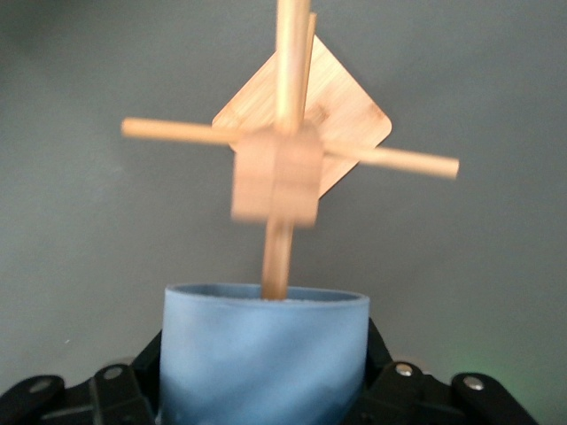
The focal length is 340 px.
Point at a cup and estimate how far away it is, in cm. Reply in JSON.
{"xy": [249, 360], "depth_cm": 9.7}
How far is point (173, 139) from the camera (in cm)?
43.4
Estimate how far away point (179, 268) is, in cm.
48.6
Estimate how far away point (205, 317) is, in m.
0.100
